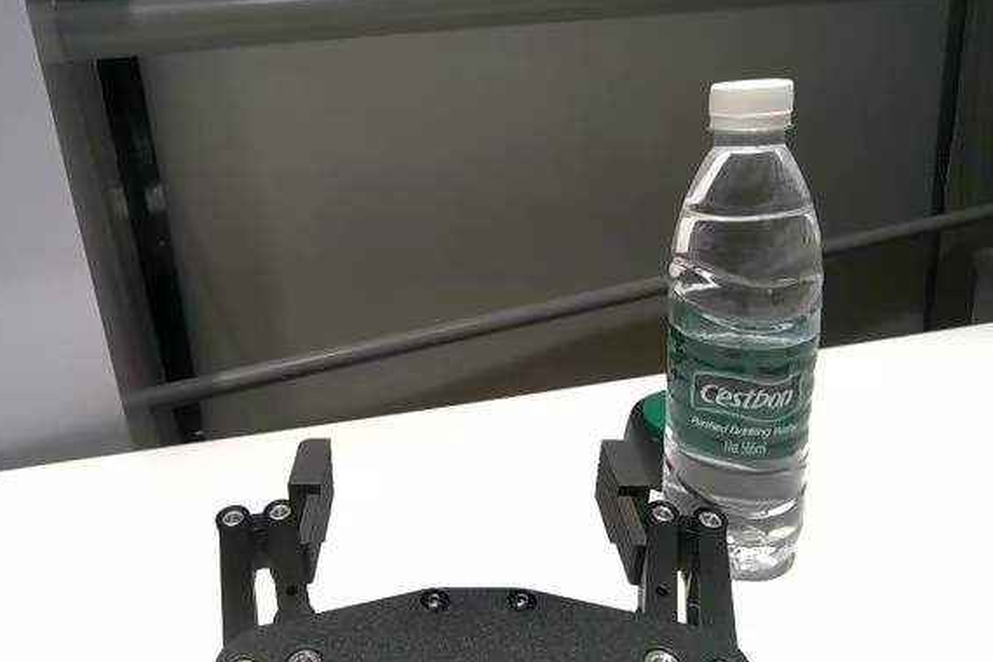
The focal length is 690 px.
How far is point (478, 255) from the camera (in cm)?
95.9
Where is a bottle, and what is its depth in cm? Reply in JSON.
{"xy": [746, 253], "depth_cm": 27.9}
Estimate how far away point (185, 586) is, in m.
0.346
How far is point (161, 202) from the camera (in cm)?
82.3
